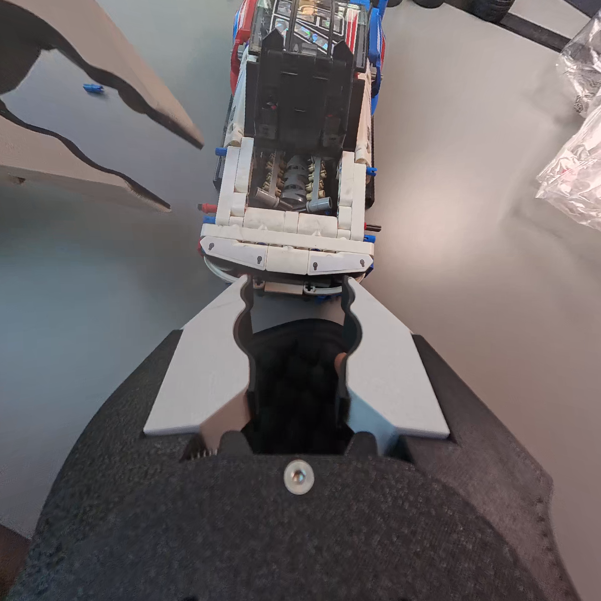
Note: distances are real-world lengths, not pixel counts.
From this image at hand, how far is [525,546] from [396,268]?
0.173m

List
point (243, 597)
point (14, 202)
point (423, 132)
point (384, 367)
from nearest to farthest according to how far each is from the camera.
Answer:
point (243, 597) < point (384, 367) < point (14, 202) < point (423, 132)

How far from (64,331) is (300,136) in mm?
197

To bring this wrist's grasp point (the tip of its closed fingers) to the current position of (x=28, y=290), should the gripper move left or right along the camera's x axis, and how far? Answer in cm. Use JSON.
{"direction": "left", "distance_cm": 18.3}

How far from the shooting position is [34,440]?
14.8 cm

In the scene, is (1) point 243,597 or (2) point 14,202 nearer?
(1) point 243,597

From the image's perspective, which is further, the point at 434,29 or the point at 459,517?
the point at 434,29

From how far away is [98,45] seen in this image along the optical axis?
10.2 centimetres

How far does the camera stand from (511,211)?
222 millimetres

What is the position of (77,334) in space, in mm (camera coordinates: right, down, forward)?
(-146, 22, 166)

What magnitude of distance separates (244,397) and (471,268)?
0.692 feet

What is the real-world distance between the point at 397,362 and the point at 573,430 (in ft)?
0.662

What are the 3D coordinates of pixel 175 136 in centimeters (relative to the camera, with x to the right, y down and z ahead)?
(-10.5, -13.7, 21.1)

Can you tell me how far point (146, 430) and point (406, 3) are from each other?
1.486 feet

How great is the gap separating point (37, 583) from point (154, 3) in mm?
408

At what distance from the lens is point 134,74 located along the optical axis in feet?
0.358

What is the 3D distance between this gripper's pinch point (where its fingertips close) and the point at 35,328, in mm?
176

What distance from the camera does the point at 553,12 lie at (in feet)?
0.987

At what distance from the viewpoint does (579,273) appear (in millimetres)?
211

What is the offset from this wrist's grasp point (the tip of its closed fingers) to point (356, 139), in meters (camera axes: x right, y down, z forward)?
(0.036, -0.089, 0.010)

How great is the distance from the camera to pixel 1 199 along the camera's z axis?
0.603ft

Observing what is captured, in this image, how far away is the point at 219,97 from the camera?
0.226m

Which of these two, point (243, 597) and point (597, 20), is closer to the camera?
point (243, 597)

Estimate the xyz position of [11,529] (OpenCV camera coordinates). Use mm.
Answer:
(-157, 124, 137)

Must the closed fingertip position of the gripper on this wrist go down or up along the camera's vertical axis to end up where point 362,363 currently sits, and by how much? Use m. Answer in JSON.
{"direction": "down", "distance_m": 0.034}

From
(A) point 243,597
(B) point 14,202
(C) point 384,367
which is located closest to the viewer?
(A) point 243,597

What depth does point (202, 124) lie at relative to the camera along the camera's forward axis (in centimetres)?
21.7
